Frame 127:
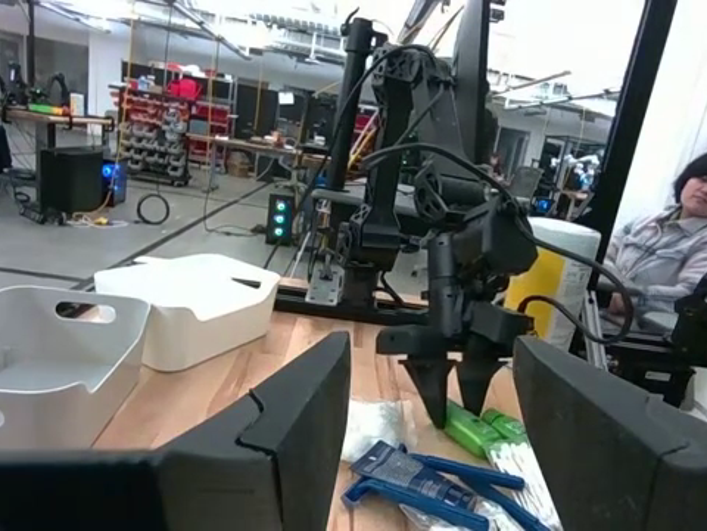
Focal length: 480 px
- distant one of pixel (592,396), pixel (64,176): pixel (64,176)
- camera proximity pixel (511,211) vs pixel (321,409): pixel (321,409)
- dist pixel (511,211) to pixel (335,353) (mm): 366
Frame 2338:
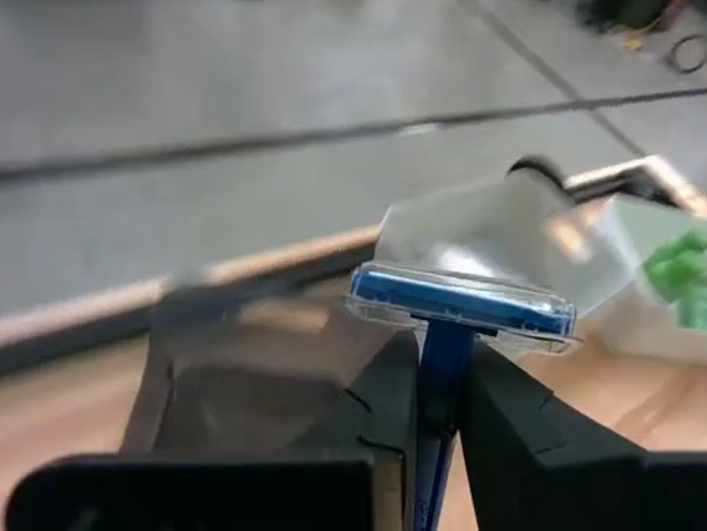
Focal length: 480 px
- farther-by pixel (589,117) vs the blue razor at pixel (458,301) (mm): 2563
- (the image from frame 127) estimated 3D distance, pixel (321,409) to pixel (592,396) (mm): 43
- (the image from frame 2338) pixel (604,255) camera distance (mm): 407
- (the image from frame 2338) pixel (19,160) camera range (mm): 1477
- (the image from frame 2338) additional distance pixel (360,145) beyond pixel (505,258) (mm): 1475
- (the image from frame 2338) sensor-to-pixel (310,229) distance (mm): 1589
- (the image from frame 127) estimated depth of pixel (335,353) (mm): 94
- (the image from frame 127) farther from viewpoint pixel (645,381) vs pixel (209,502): pixel (645,381)
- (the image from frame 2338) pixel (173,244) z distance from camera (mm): 1422
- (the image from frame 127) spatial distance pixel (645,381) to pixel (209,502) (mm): 973
